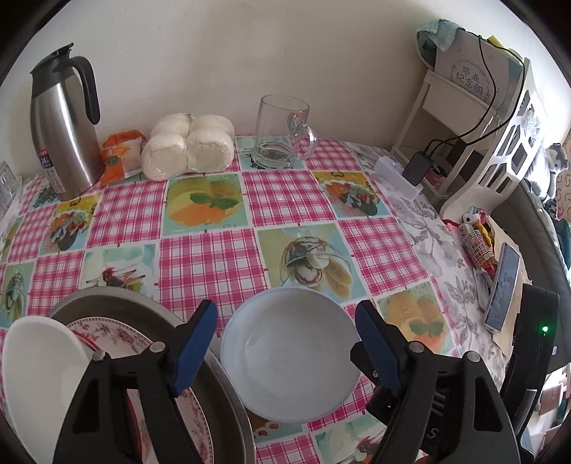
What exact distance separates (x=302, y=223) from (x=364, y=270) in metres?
0.11

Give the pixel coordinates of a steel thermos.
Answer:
[64, 125]

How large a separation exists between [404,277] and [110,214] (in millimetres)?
445

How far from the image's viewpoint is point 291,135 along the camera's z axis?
316 millimetres

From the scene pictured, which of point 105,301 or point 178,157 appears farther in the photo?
point 178,157

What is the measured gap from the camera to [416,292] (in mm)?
268

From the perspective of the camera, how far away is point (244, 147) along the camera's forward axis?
0.40 m

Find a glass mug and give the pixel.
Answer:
(284, 132)

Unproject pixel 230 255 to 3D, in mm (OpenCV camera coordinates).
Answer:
(-65, 12, 253)

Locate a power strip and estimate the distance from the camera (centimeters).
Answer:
(400, 175), 39.8 centimeters

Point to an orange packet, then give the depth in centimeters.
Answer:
(120, 155), 26.3 centimeters

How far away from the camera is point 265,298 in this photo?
0.582 ft

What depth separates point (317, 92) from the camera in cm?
40.6

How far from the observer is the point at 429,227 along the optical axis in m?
0.37

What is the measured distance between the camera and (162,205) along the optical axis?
0.892ft

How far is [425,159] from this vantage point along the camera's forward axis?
0.34m

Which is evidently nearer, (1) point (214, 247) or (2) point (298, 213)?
(1) point (214, 247)

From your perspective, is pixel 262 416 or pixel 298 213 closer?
pixel 262 416

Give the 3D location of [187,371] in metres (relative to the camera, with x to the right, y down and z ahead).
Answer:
(-0.038, 0.049, 0.069)

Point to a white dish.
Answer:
(39, 371)

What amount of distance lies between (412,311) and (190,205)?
339 mm

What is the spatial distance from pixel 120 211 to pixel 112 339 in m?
0.20

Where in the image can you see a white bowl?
(289,353)
